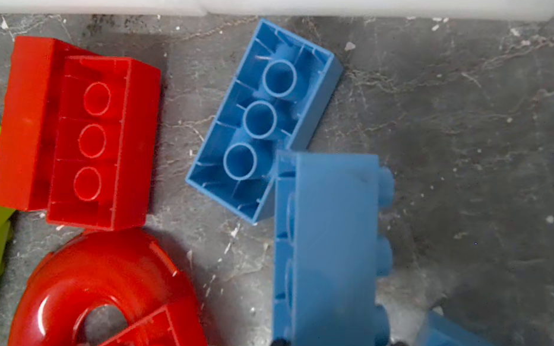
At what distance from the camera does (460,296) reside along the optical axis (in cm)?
14.4

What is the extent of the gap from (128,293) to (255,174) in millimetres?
71

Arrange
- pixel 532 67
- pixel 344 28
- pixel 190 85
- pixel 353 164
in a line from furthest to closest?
1. pixel 190 85
2. pixel 344 28
3. pixel 532 67
4. pixel 353 164

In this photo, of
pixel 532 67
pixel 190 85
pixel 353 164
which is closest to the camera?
pixel 353 164

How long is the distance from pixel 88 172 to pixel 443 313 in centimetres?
14.8

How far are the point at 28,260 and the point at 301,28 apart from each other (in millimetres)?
163

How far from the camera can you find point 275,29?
0.145 metres

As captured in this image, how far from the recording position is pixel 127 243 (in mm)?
184

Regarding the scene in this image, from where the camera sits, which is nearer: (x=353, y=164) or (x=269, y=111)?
(x=353, y=164)

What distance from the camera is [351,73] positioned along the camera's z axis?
0.158 metres

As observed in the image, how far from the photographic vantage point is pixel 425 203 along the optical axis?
14.8 cm

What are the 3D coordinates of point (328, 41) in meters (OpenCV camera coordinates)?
(0.022, -0.052, 0.160)

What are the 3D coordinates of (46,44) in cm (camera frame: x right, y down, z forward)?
(-8.8, -4.8, 16.9)

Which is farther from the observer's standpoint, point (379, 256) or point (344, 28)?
point (344, 28)

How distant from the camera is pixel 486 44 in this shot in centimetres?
13.8

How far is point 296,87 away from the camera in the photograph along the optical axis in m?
0.143

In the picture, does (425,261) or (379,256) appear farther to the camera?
(425,261)

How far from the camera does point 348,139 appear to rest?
158 mm

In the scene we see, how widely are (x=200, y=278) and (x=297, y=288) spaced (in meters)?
0.101

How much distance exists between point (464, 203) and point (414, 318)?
0.045 m

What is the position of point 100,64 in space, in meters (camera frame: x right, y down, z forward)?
(-0.070, -0.042, 0.172)

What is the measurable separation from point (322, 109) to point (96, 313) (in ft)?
0.434

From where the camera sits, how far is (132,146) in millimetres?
172
